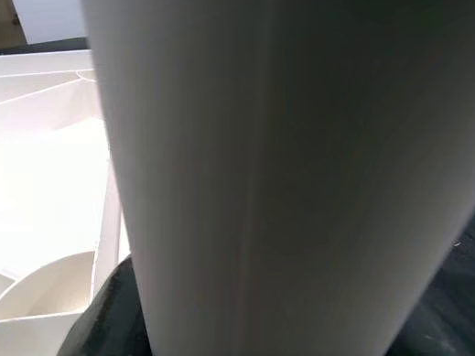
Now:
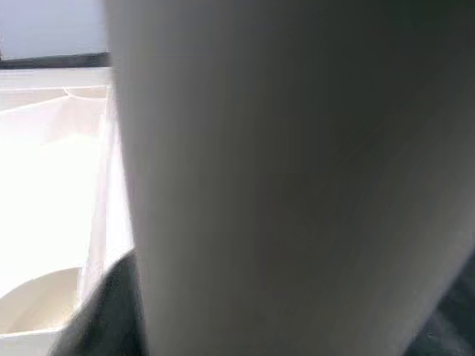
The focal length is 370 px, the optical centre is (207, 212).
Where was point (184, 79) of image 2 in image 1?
[183, 88]
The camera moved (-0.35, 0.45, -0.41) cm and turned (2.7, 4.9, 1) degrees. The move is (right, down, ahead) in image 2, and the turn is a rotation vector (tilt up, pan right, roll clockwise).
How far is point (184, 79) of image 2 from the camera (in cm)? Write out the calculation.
In image 1: (183, 88)
Lens distortion: small
Corrected for the turn = (183, 88) rotated by (-2.7, -4.9, -1) degrees = (150, 107)
Shift in x = 150 - 184 = -34 px
Pixels from centre = 150 - 207 = -57 px
Depth = (focal length * move right - pixels from centre * move ahead) / shift = (370 * (-0.35) - (-57) * (-0.41)) / (-34) = (-129.5 - 23.37) / (-34) = -152.87 / (-34) = 4.5 cm
